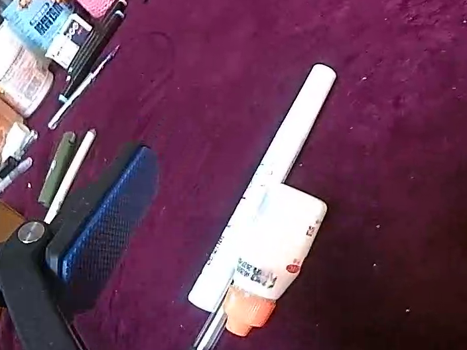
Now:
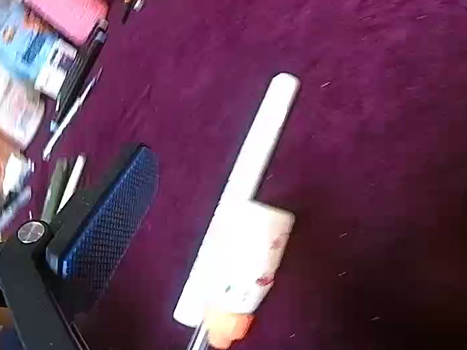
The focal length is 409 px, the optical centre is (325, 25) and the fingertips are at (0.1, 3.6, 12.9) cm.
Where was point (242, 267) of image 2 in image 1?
[274, 249]
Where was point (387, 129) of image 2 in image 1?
[426, 126]
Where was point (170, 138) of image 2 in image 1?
[193, 121]
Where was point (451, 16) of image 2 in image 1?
out of view
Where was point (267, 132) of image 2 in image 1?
[301, 121]
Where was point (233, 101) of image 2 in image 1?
[263, 89]
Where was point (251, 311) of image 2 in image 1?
[274, 298]
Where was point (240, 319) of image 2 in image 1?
[263, 306]
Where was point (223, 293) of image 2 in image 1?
[249, 277]
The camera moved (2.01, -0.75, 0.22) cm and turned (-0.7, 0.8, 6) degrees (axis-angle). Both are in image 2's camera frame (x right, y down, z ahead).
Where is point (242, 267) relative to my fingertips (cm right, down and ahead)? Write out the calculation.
In image 1: (274, 249)
Lens distortion: too large to triangulate
Depth by eye ≈ 14.1 cm
Right of the camera ≈ -3.3 cm
Down from the camera ≈ 9.8 cm
From the fingertips = (right, down, depth) − fingertips = (-3.3, 9.8, 14.1) − (0.1, 3.6, 12.9) = (-3.4, 6.2, 1.2) cm
If I closed now, would that point be between the fingertips? no
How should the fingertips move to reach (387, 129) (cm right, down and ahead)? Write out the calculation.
In image 1: (426, 126)
Lens distortion: too large to triangulate
Depth by eye ≈ 17.9 cm
Right of the camera ≈ 2.8 cm
Down from the camera ≈ 4.7 cm
From the fingertips = (right, down, depth) − fingertips = (2.8, 4.7, 17.9) − (0.1, 3.6, 12.9) = (2.7, 1.1, 5.0) cm
If I closed now, would that point be between the fingertips? no
